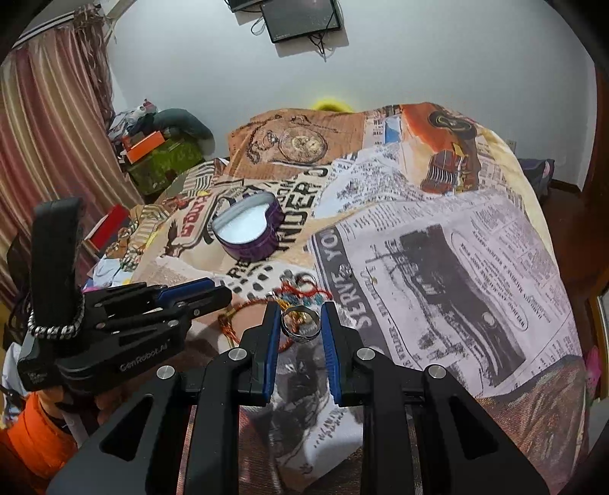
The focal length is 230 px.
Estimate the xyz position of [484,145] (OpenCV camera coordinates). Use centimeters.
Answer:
(45.7, -25.9, 39.1)

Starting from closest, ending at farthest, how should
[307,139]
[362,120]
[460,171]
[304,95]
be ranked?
1. [460,171]
2. [307,139]
3. [362,120]
4. [304,95]

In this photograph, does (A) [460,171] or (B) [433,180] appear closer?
(B) [433,180]

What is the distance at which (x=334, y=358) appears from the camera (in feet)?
0.255

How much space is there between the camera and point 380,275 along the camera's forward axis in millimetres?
195

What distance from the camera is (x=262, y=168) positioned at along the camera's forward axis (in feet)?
1.856

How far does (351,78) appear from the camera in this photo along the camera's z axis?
3.432ft

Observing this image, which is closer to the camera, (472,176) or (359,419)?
(359,419)

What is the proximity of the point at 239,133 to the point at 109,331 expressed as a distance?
26.02 inches

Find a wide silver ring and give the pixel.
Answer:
(301, 323)

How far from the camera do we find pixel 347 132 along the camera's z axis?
622 mm

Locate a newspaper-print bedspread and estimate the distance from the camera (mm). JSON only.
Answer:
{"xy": [438, 236], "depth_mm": 216}

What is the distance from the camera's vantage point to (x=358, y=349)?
0.261ft

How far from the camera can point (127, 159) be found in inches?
50.16

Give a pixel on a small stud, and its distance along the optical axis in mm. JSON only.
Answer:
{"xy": [345, 269], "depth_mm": 208}

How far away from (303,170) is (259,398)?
0.547 metres

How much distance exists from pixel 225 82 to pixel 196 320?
1.620 m

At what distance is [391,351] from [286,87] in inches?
59.25

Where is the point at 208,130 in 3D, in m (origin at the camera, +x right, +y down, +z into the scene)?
(-0.663, -0.908, 1.510)

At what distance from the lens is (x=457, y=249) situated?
20.5 cm
